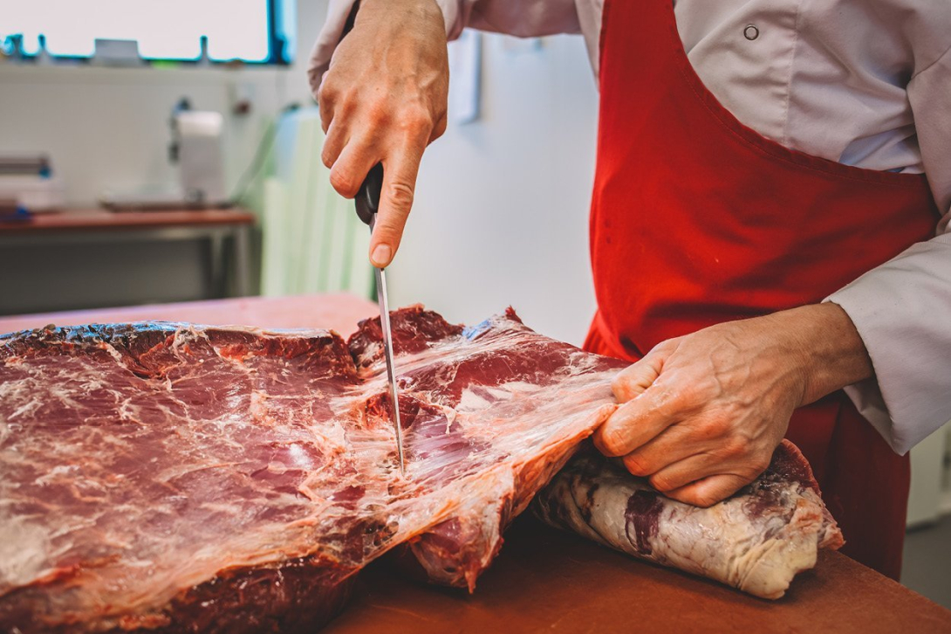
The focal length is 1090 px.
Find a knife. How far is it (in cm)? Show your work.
Location: (370, 217)
Opposite edges: (370, 171), (404, 474)
Apparent span = √((404 - 370)² + (474 - 171)²) = 305 px
Real span ≈ 21.0 cm
Depth = focal length × real span / apparent span = 1090 × 21.0 / 305 = 75.0 cm
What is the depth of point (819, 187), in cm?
79.6
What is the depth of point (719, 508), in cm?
67.8
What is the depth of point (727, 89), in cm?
82.5
